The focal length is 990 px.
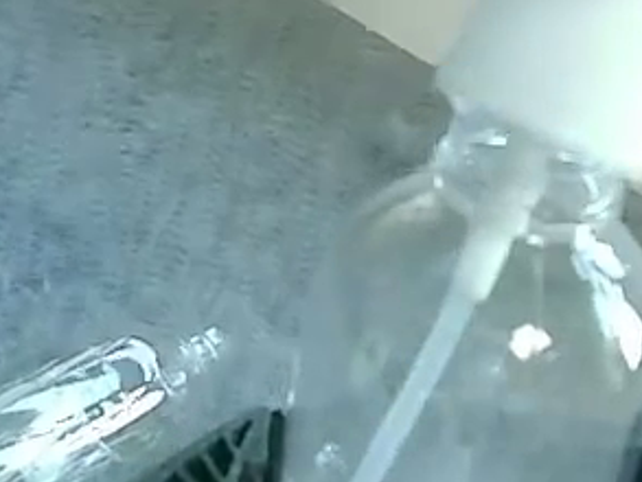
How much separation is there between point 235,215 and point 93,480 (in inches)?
5.16

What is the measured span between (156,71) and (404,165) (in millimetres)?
112

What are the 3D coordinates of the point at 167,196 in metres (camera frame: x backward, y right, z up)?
(-0.355, -0.054, 0.016)

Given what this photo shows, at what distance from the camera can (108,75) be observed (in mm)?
409

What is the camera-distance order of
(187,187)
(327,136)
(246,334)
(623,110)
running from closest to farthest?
(623,110) < (246,334) < (187,187) < (327,136)

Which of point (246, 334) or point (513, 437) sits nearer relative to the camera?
point (513, 437)

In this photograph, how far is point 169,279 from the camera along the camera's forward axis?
32.0 cm

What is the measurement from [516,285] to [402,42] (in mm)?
429

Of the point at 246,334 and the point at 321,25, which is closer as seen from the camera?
the point at 246,334

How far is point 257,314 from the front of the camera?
12.53 inches

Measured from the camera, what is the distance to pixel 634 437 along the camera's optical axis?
4.53 inches

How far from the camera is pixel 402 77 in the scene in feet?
1.60

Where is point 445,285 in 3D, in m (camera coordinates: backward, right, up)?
(-0.105, 0.013, -0.005)

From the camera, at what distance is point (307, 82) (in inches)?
17.93

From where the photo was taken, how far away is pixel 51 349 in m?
0.28

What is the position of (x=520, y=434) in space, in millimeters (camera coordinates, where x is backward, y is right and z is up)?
(-110, 23, -22)

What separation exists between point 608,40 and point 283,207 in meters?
0.29

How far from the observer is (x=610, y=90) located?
0.09 metres

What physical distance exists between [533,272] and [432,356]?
0.01m

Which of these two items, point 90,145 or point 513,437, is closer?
point 513,437

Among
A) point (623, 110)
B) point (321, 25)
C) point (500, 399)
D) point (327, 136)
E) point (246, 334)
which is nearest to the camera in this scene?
point (623, 110)

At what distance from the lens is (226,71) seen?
0.44 meters
